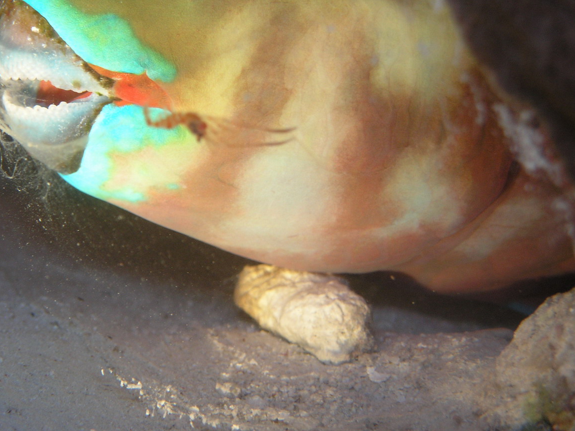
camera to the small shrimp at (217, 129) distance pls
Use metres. 0.092 m.
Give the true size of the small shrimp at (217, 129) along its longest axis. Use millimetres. 26 mm.
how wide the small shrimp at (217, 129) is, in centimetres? 0.4 cm.
